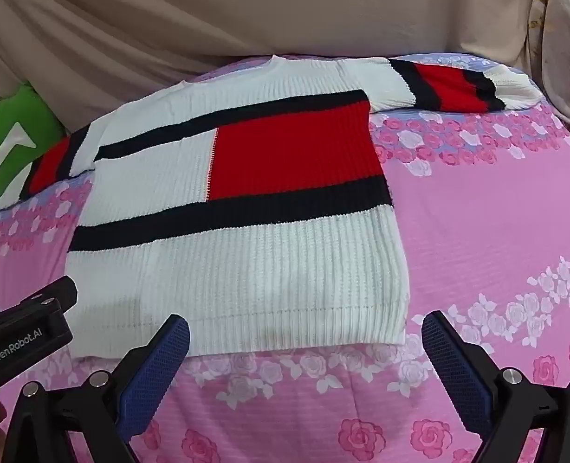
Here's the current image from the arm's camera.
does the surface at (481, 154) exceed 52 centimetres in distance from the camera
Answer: No.
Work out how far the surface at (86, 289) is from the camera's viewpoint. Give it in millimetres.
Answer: 291 millimetres.
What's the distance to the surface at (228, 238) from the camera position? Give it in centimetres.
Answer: 30.1 centimetres.
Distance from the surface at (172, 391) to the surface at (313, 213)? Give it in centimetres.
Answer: 23.1 centimetres.
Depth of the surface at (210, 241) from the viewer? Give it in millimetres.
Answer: 302 millimetres.
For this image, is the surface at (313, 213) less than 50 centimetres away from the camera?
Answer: Yes.
